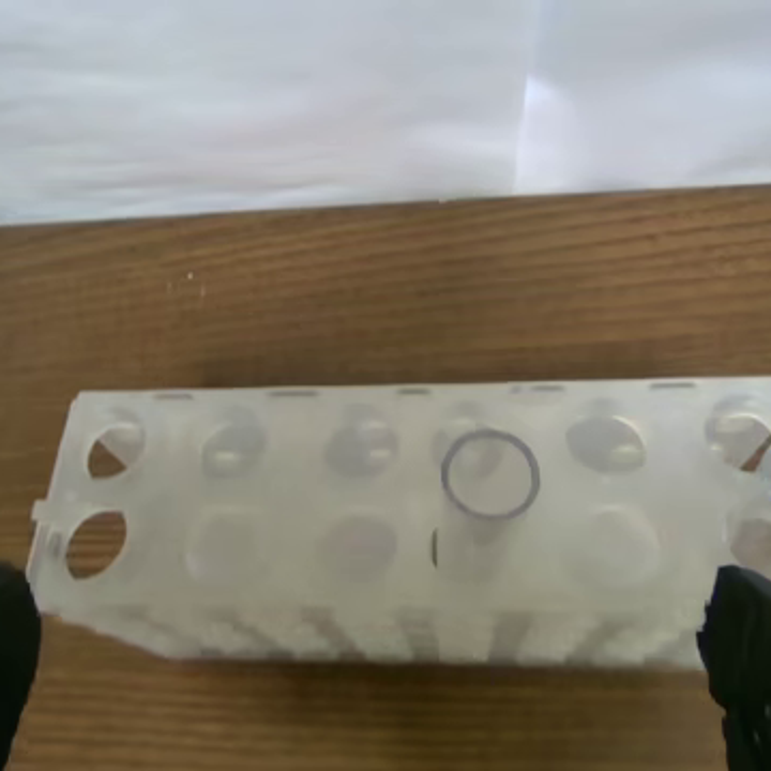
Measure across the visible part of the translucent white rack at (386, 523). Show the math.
Physical span ≈ 15.6 cm
Edge pixels: (34, 537), (728, 521)
Apparent span = √((728 − 34)² + (537 − 521)²) = 694 px
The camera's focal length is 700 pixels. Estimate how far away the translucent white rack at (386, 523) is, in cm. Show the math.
Depth = focal length × physical span / apparent span = 700 × 15.6 / 694 = 15.7 cm
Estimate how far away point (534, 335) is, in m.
0.278
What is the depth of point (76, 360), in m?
0.300
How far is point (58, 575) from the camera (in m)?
0.158
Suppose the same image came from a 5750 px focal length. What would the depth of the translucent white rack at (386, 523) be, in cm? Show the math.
Depth = focal length × physical span / apparent span = 5750 × 15.6 / 694 = 129.3 cm
